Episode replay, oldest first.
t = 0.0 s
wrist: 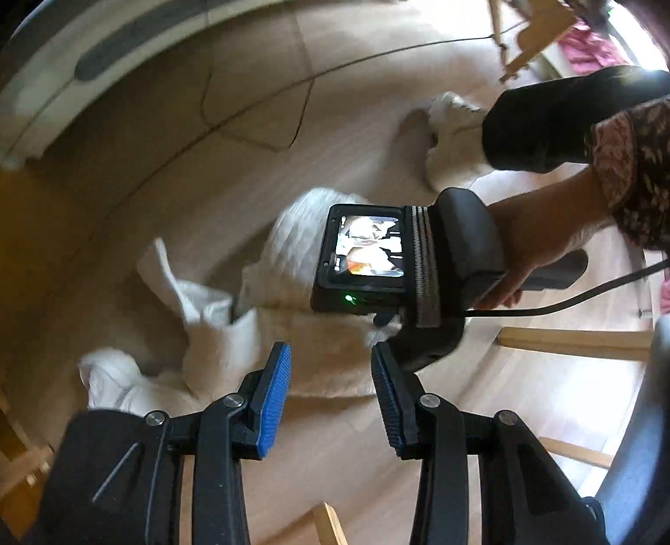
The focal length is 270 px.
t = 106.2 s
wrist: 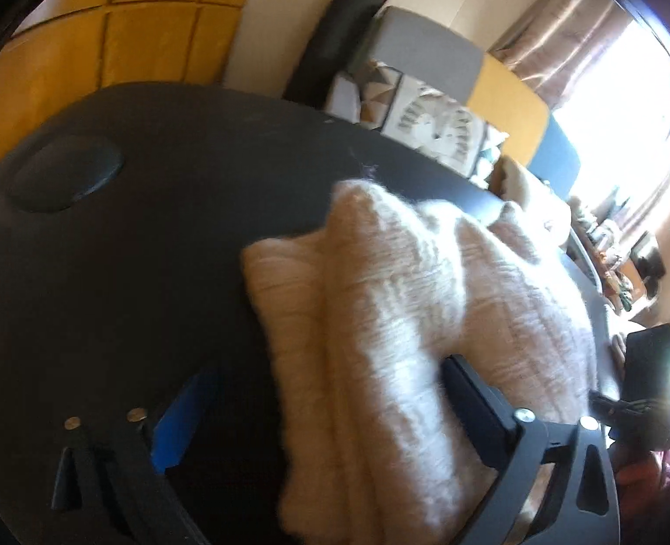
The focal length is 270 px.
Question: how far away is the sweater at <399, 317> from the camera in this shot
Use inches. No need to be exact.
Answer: 4

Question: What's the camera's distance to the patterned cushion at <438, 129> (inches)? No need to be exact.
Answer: 28

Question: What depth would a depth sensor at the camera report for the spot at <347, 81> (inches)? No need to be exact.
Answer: 26

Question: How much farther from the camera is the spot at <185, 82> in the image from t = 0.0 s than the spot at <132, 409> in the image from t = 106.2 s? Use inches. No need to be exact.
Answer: 12

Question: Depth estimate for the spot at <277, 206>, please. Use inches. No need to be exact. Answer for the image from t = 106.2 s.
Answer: 7

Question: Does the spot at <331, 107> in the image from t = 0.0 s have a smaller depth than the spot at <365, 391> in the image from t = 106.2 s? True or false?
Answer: false

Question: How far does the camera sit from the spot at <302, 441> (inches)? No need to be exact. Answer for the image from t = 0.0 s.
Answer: 16

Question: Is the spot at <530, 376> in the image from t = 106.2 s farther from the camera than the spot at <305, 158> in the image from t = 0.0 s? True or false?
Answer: false

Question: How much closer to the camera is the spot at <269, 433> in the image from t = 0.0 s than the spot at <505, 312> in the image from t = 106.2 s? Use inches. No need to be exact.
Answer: 1

